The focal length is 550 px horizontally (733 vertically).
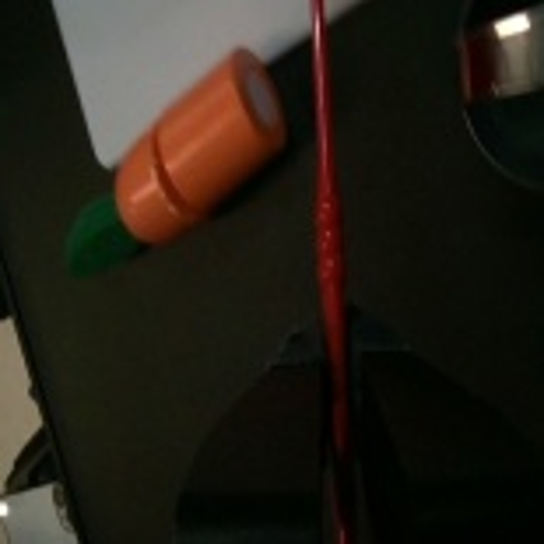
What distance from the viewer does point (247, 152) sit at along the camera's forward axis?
207 mm

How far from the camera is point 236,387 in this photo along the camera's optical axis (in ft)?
0.86

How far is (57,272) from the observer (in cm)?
31.7

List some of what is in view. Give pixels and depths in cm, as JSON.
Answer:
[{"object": "red knife", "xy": [331, 236], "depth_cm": 11.4}]

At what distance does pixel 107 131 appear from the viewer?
276 mm

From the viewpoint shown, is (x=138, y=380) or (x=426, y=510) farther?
(x=138, y=380)

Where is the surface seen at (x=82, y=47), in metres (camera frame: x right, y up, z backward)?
(-0.092, 0.082, -0.274)

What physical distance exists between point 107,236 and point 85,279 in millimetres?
59

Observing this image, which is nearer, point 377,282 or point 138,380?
point 377,282

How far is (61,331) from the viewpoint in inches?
12.82

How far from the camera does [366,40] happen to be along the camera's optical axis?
0.20 m

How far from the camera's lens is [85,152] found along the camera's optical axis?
0.29 meters

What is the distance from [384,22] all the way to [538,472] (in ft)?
0.49

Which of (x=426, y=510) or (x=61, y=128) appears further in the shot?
(x=61, y=128)

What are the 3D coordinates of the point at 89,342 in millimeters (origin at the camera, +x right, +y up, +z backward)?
(-102, -30, -314)

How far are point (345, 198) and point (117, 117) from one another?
4.81 inches

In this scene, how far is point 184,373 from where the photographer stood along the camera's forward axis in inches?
10.97

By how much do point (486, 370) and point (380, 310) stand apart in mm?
43
